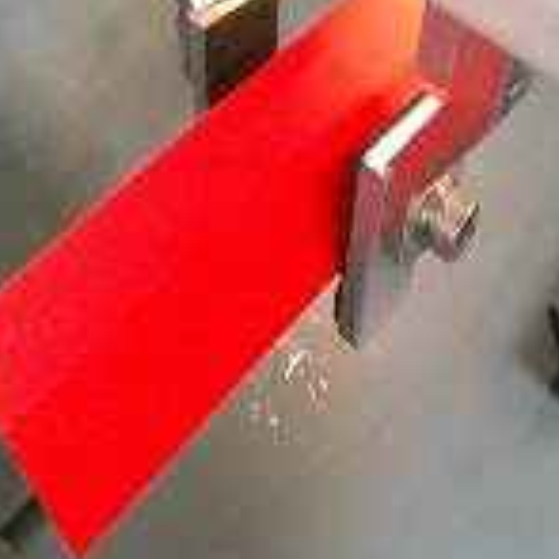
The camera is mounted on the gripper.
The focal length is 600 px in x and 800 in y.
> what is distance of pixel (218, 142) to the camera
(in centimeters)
12.6 centimeters
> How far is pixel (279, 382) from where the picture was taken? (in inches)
10.6 inches
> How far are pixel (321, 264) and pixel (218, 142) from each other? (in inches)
1.2 inches
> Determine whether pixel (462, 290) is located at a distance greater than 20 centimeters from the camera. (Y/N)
Y
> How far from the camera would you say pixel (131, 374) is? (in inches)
4.1 inches
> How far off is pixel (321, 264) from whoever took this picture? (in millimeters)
136 millimeters
